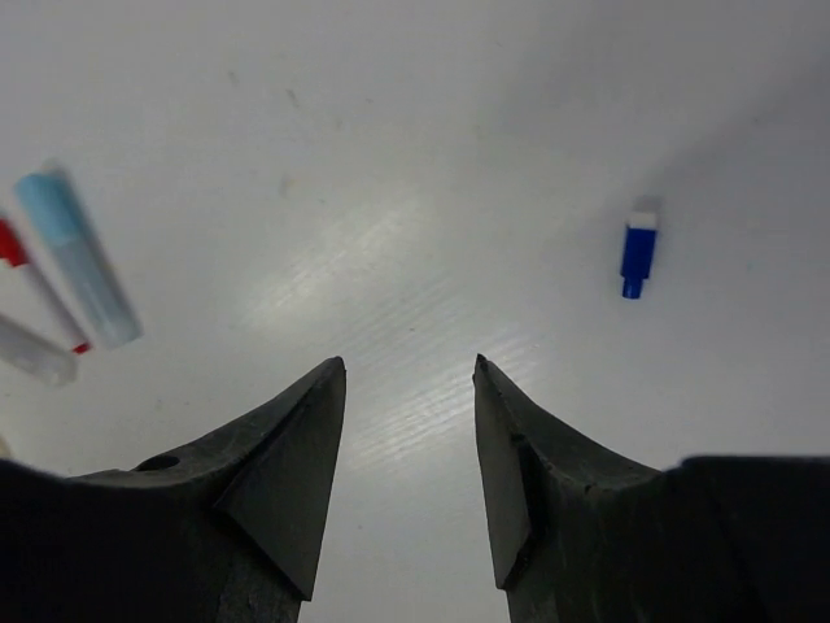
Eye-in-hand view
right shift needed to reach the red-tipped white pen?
no
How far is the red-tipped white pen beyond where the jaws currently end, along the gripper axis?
16.6 centimeters
